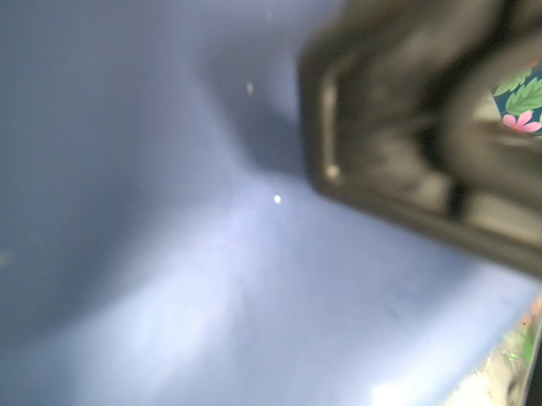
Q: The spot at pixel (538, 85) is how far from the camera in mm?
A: Roughly 418 mm
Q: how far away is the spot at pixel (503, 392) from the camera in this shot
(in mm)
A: Roughly 210 mm
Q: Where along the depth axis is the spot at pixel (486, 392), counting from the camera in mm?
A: Roughly 195 mm
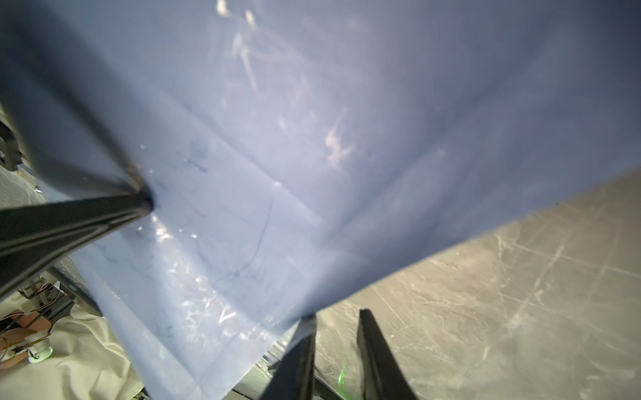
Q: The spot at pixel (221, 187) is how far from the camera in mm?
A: Roughly 66 mm
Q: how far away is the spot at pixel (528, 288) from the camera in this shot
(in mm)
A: Roughly 140 mm
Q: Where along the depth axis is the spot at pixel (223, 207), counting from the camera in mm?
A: Roughly 72 mm
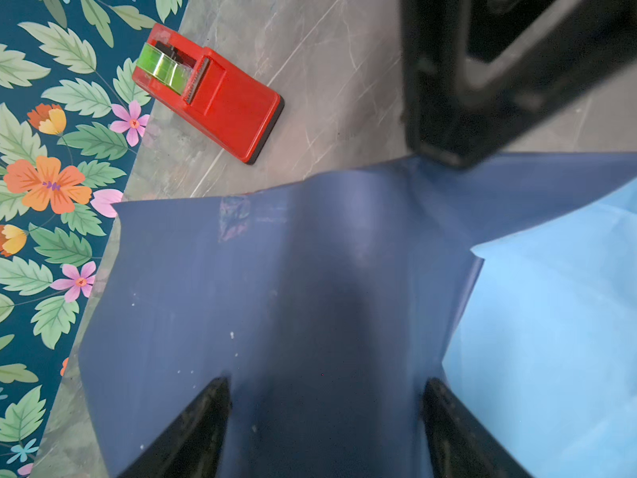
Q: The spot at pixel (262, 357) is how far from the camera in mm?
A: Roughly 100 mm
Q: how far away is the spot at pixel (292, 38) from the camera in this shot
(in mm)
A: Roughly 250 mm
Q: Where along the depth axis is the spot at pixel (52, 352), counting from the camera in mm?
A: Roughly 428 mm
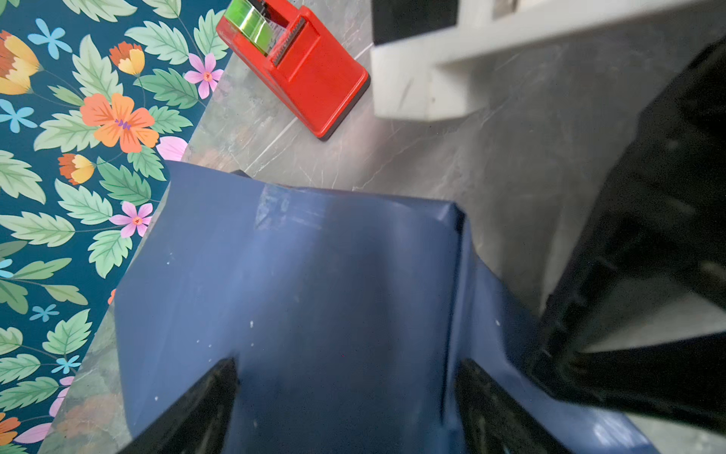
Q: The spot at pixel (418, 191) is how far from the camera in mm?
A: Roughly 157 mm
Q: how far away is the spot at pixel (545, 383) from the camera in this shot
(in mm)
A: Roughly 90 mm
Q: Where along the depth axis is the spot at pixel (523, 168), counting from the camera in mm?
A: Roughly 129 mm
